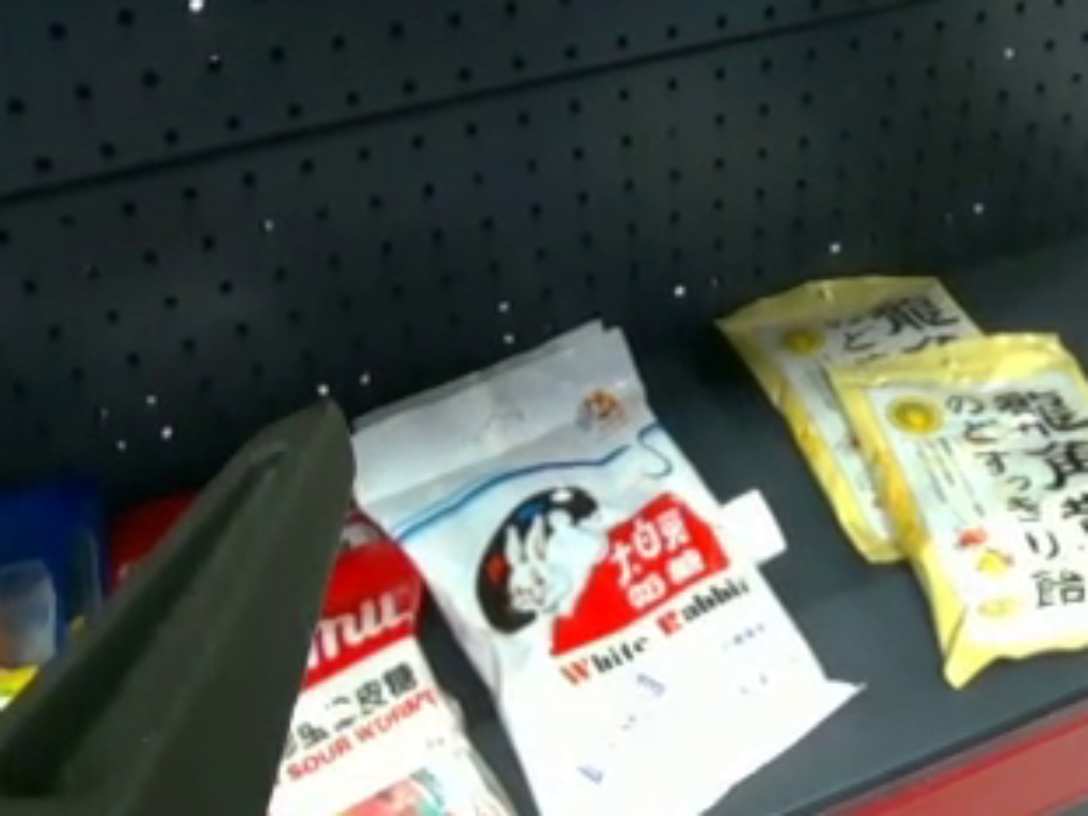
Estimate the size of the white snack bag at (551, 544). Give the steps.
Actual span ≈ 21.6 cm
Edges: (448, 386), (717, 796)
Apparent span = √((717 - 448)² + (796 - 386)²) = 490 px
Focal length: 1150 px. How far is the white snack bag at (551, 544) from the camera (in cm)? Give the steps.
Distance = focal length · actual span / apparent span = 1150 · 21.6 / 490 = 50.7 cm
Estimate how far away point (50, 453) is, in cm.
53.6
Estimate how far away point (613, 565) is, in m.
0.483
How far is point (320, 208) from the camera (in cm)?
51.4
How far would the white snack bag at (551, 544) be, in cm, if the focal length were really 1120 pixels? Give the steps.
Distance = focal length · actual span / apparent span = 1120 · 21.6 / 490 = 49.4 cm
